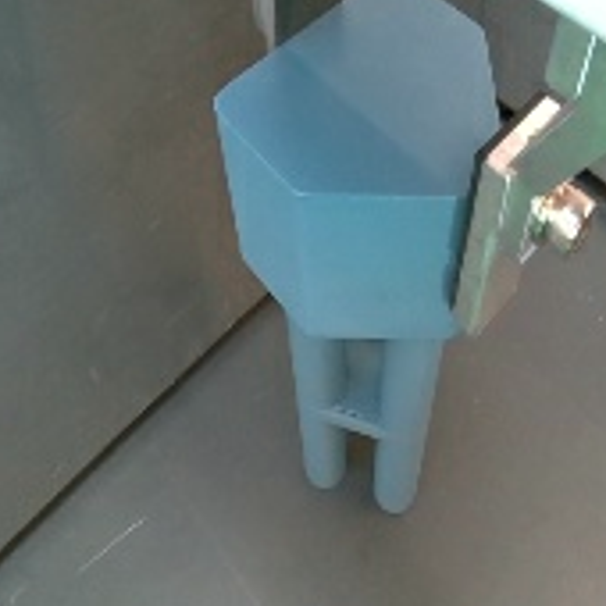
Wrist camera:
Prompt: does pixel 108,493 exceed 10 centimeters in distance from the camera
Write 1 for yes and 0 for no.
Response: 1

Prompt: Distance from pixel 440,51 to pixel 108,493? Reply in plain English.
Response: About 19.4 centimeters apart.

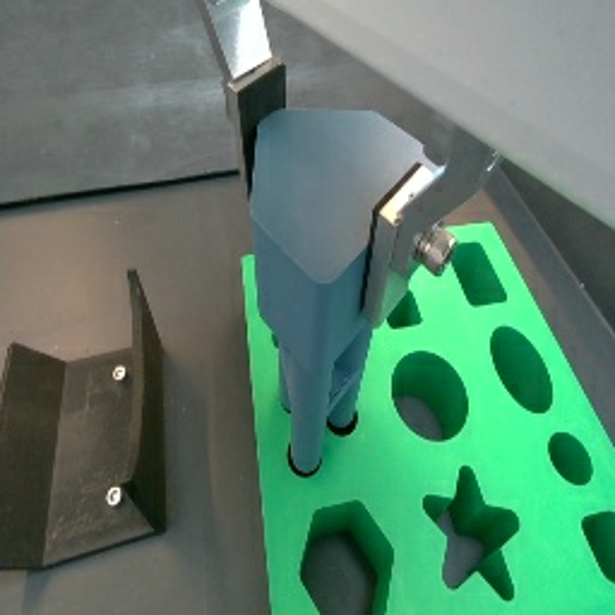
Prompt: does pixel 584,263 exceed 18 centimeters in distance from the camera
Write 1 for yes and 0 for no.
Response: 1

Prompt: Distance from pixel 135,546 to pixel 584,263? Reply in plain English.
Response: About 44.4 centimeters apart.

